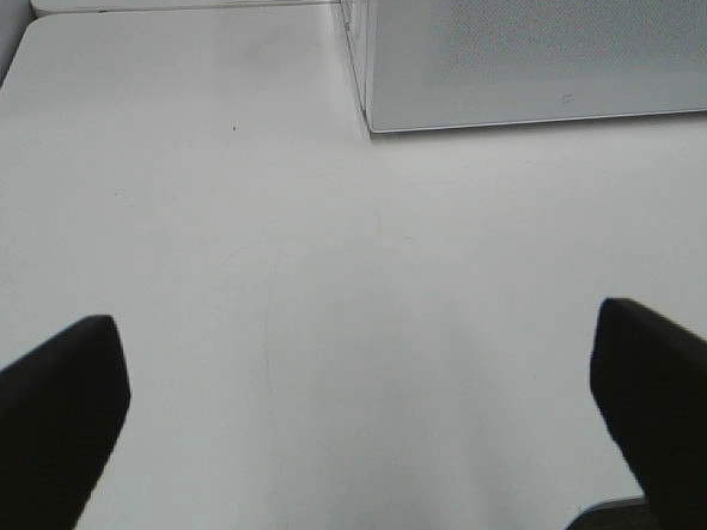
1. From where the camera stands, is the point at (529, 208) or the point at (426, 510) closer? Reply in plain English.
Closer: the point at (426, 510)
2. How far does the camera sit from the point at (577, 488)? Report lengths in centimeters. Reply in plain English.
I'd estimate 34.4 centimetres.
3. For my depth test, please say which of the point at (355, 524) and the point at (452, 227) is the farther object. Reply in plain English.
the point at (452, 227)
4. I want to know how far the point at (92, 217) is from the camera. Report lengths in centimeters. Reply in plain English.
Its depth is about 47.4 centimetres.
5. For this image, determine the depth of the point at (663, 312). Report lengths in centimeters. Reply in plain English.
41.6 centimetres or so.
